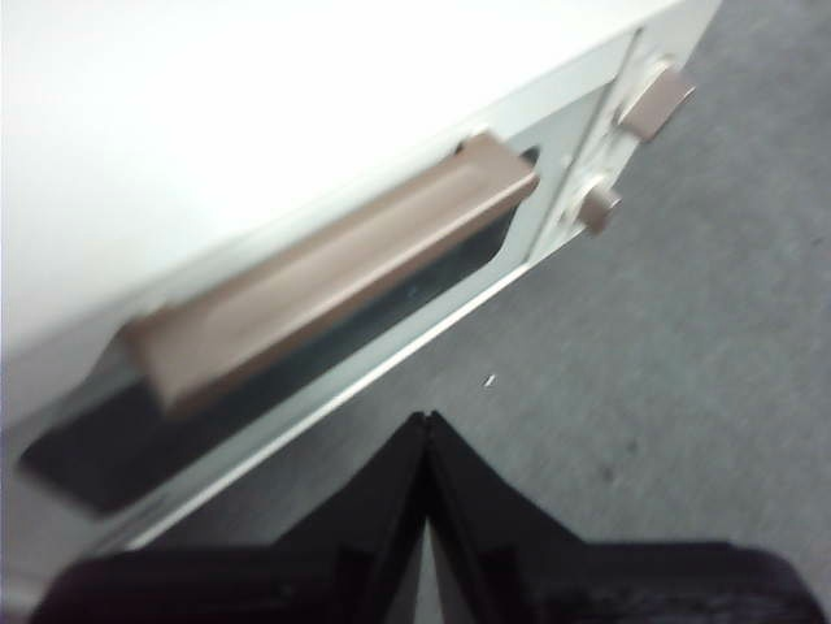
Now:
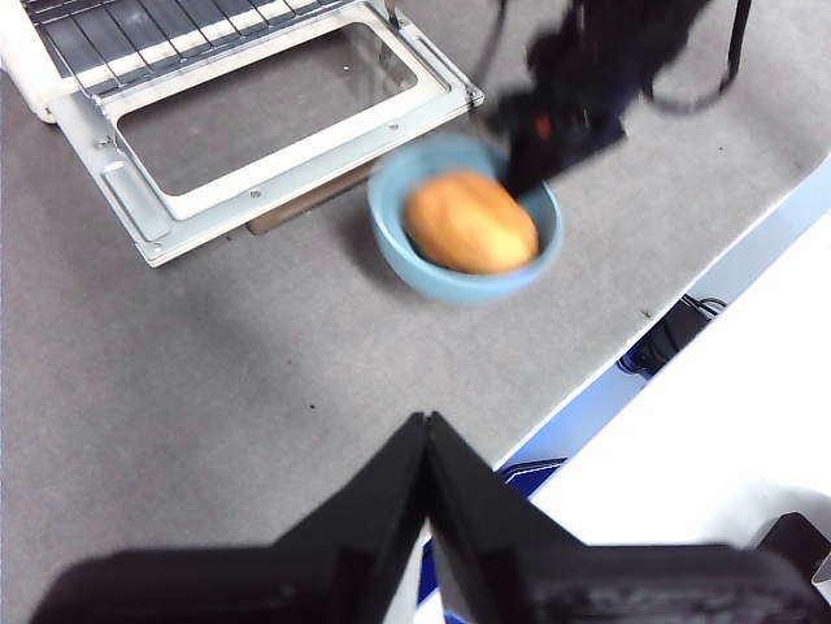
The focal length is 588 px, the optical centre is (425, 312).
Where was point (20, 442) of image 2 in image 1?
out of view
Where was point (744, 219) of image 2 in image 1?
out of view
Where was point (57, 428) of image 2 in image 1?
out of view
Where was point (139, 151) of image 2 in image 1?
hidden
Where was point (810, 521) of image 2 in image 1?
out of view
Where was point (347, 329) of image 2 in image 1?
out of view
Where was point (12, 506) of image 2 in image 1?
out of view
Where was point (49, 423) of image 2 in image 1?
out of view
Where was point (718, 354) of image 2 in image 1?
out of view
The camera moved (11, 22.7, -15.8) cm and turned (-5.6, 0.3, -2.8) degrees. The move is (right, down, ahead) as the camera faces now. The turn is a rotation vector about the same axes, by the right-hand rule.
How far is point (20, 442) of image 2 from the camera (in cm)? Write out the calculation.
Match in image 1: out of view, so can't triangulate
Estimated depth ≈ 37.1 cm
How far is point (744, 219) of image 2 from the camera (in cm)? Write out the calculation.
Match in image 1: out of view, so can't triangulate
Estimated depth ≈ 52.9 cm
